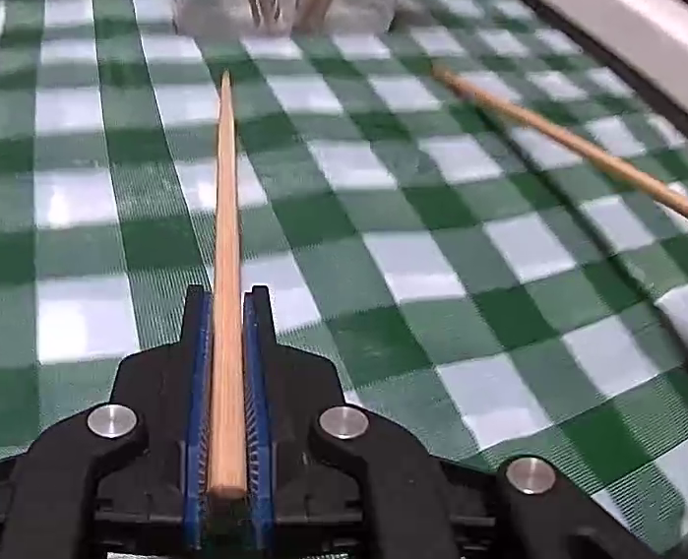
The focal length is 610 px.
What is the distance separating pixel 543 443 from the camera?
0.18 m

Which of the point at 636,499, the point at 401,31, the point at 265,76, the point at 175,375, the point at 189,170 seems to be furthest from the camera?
the point at 401,31

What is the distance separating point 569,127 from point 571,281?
0.418 ft

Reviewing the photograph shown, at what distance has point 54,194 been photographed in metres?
0.21

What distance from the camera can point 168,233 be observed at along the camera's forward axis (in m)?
0.21

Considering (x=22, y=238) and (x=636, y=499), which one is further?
(x=22, y=238)

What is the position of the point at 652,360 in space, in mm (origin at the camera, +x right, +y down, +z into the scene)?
(119, 36, 211)

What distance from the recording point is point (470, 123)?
30.3 cm

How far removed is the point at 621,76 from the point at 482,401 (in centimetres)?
30.9

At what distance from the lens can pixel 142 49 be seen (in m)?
0.30

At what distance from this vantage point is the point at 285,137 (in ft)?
0.86

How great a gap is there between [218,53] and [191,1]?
3.6 centimetres

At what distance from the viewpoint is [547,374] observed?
7.84 inches

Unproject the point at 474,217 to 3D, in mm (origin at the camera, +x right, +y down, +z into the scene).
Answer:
(55, -24, 250)

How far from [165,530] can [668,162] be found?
34.1 centimetres

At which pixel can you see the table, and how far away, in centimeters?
[52,200], 20.9 centimeters

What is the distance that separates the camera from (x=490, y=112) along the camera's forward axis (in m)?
0.31

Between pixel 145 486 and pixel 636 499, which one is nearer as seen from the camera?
pixel 145 486
